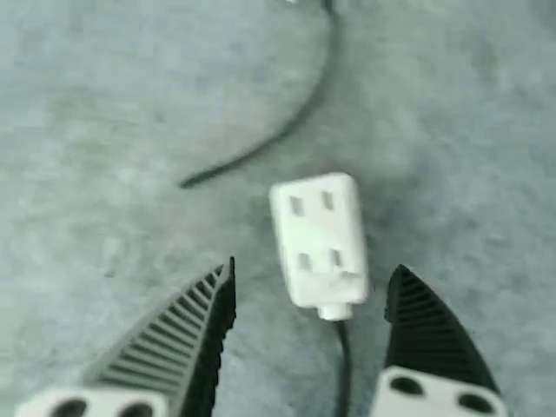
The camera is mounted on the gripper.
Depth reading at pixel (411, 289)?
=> 116 mm
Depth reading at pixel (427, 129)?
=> 164 mm
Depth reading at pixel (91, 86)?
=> 209 mm
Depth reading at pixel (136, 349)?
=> 87 mm
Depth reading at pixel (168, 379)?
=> 79 mm
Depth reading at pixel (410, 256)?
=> 159 mm
